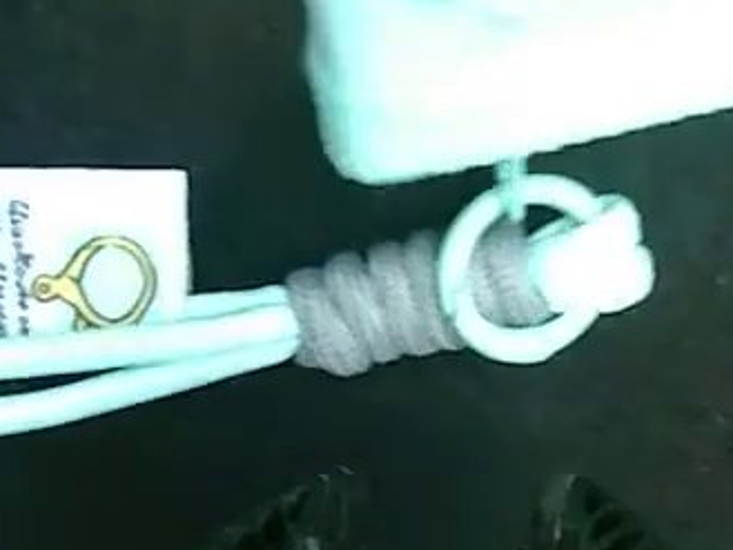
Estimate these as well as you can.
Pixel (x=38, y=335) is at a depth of 15 cm.
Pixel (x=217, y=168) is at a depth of 14 cm.
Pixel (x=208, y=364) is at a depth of 15 cm.
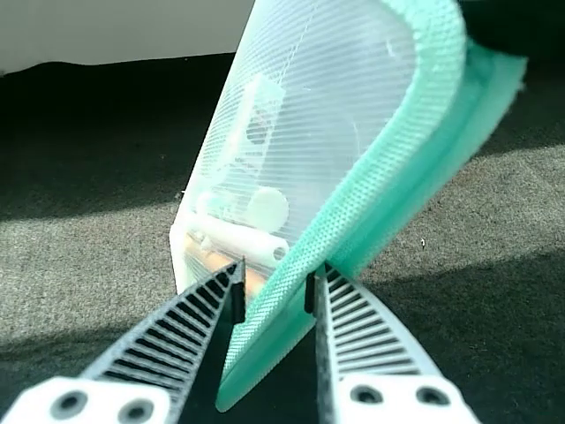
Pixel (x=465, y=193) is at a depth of 34 cm.
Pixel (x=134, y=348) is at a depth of 9 cm.
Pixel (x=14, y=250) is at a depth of 31 cm.
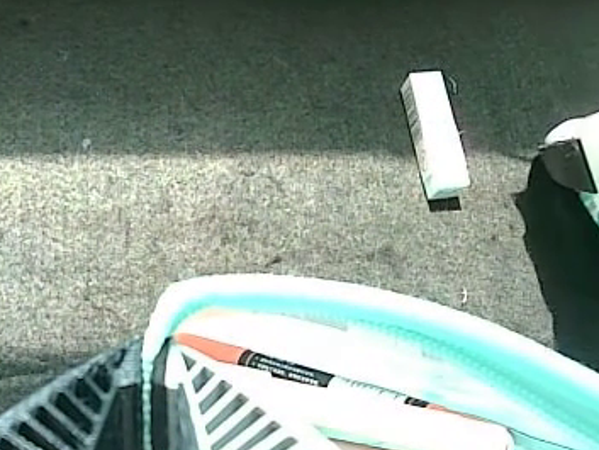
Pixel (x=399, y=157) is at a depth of 35 cm.
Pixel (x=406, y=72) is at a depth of 37 cm.
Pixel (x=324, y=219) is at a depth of 34 cm.
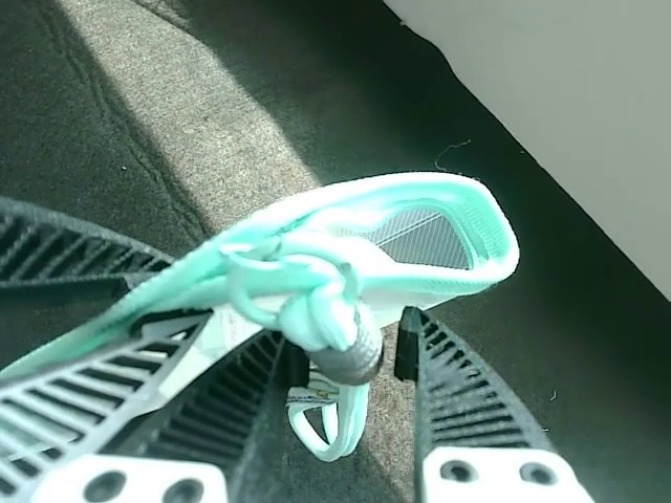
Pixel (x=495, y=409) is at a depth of 9 cm.
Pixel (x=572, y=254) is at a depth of 41 cm.
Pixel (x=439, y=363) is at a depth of 11 cm.
